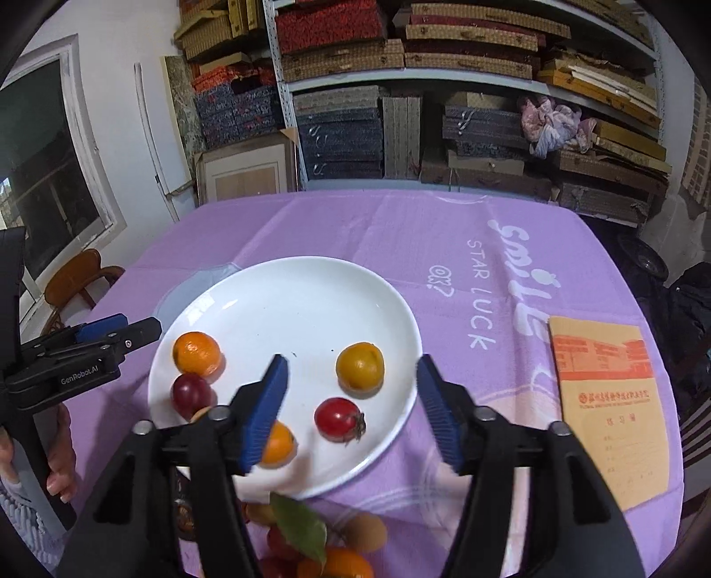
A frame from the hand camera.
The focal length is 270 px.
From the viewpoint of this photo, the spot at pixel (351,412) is 0.172 meters away.
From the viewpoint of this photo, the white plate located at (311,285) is 0.302 meters away.
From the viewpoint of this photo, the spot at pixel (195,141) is 1.221 meters away.
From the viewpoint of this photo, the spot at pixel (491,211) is 0.423 meters away.
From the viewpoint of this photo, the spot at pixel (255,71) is 1.198 meters away.
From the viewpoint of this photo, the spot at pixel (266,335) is 0.269 meters away.
